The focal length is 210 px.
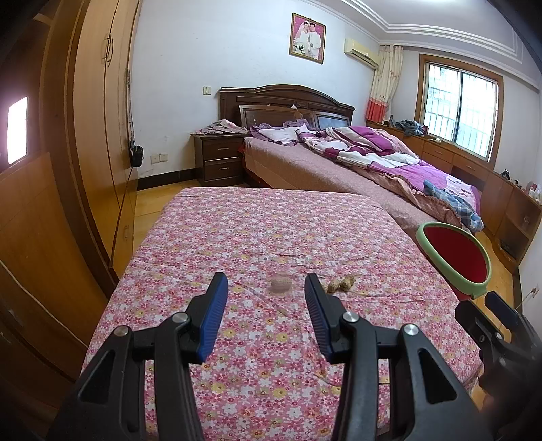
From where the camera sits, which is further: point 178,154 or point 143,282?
point 178,154

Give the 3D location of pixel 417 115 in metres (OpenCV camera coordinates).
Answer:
(2.532, -1.844, 2.493)

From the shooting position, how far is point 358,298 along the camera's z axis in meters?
0.27

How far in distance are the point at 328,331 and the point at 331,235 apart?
13.51 inches

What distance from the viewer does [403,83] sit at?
2.45 m

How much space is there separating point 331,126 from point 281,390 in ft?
9.98

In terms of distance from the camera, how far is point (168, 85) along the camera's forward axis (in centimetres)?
150.4

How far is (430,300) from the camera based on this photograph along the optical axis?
0.25m

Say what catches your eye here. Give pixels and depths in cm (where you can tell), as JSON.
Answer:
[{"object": "pink flowered cloth", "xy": [271, 231], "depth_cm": 40.1}, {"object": "wooden wardrobe", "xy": [95, 136]}]

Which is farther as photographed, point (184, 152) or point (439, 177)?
point (184, 152)

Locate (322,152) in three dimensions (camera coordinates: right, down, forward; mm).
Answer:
(421, -554, 1512)

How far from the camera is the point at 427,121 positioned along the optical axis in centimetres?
250.0

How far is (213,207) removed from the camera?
1.534 ft

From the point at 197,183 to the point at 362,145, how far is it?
1656 millimetres

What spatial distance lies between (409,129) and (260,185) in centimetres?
258.0

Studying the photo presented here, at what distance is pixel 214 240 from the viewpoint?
363 millimetres

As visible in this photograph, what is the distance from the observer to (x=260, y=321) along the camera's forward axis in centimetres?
23.2

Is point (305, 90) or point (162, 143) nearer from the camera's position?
point (162, 143)
